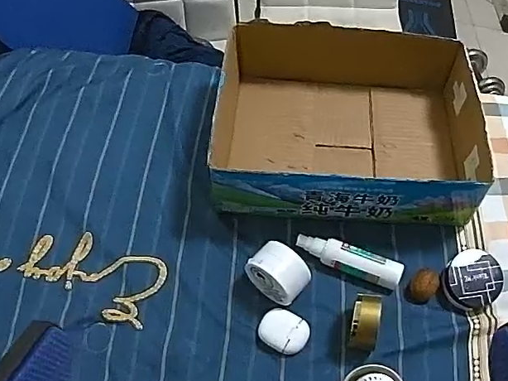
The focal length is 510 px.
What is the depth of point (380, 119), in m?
0.705
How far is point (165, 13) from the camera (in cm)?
117.6
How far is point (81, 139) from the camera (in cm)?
65.6
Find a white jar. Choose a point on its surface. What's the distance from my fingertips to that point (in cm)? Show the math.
Where the fingertips would meet: pixel (276, 308), depth ~ 13.1 cm
White jar: pixel (277, 272), depth ~ 52.2 cm
Ahead = object depth - fingertip depth = 52.2 - 13.1 = 39.1 cm
Right of the fingertips ~ 0.0 cm
Down from the fingertips ~ 6.5 cm
Straight-line distance = sqrt(ahead**2 + right**2 + down**2) = sqrt(39.1**2 + 0.0**2 + 6.5**2) = 39.6 cm
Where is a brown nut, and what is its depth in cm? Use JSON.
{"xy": [424, 286], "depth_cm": 55.0}
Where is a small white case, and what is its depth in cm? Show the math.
Pixel: (284, 330)
Opposite edges: (261, 320), (306, 344)
Apparent span = sqrt((306 - 261)**2 + (344 - 320)**2) = 51 px
Actual span ~ 5.4 cm
Depth = focal length * actual span / apparent span = 510 * 5.4 / 51 = 54.0 cm
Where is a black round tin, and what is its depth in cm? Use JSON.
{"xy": [474, 280], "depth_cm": 54.5}
